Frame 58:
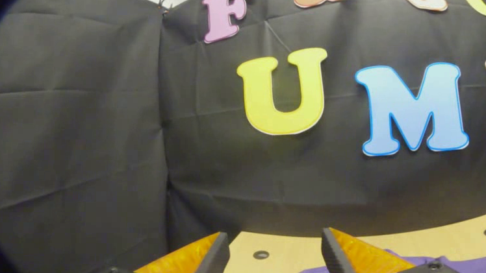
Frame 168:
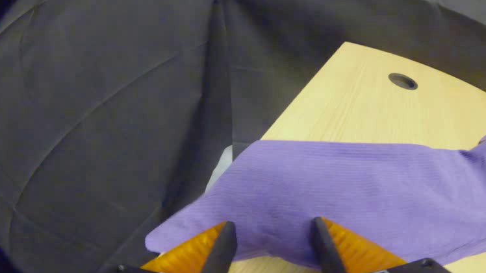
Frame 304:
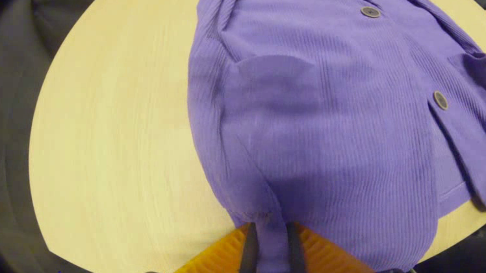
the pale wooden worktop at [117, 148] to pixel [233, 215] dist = 4.9 inches.
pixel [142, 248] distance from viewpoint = 5.8 inches.
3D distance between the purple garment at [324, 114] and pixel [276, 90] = 1.6 inches.
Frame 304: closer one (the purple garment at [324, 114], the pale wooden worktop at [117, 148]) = The purple garment.
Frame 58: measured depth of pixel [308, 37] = 26.7 inches.
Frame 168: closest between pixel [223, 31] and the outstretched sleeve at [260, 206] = The outstretched sleeve at [260, 206].
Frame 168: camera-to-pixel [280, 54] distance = 21.4 inches.
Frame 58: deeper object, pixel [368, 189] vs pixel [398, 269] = Pixel [368, 189].
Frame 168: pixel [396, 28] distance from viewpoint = 11.7 inches.
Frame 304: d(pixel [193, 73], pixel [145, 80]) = 2.5 inches.
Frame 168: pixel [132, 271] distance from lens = 2.5 inches.
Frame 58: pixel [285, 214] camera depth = 28.5 inches.
